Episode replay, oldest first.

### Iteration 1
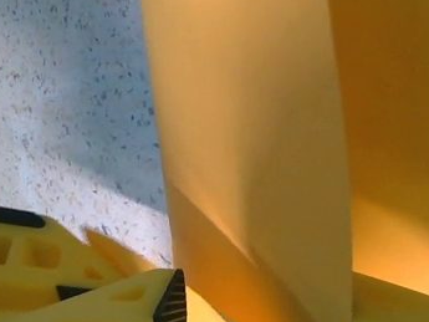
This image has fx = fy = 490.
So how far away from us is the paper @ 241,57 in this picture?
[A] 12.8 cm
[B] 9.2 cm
B
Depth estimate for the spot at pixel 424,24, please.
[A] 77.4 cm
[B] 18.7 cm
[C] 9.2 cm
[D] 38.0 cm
C

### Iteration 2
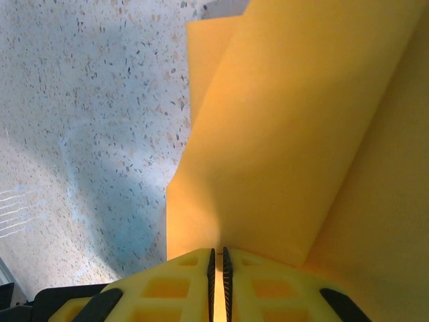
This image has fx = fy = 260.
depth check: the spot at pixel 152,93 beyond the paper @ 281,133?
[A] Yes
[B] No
A
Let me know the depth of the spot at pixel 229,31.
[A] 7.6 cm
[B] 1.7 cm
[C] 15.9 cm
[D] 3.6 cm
A
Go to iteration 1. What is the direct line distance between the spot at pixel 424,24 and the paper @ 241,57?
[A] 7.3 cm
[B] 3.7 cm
B
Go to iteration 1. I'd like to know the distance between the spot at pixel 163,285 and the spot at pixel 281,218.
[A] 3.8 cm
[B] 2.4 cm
B
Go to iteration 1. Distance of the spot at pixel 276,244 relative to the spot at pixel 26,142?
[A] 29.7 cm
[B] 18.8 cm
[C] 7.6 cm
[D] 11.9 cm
B
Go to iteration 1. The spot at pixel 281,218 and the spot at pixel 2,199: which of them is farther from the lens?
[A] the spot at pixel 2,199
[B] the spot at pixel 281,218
A
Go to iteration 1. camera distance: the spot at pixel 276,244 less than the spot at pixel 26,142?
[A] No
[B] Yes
B
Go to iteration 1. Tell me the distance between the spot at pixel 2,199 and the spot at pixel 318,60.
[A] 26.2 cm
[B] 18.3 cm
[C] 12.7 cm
A
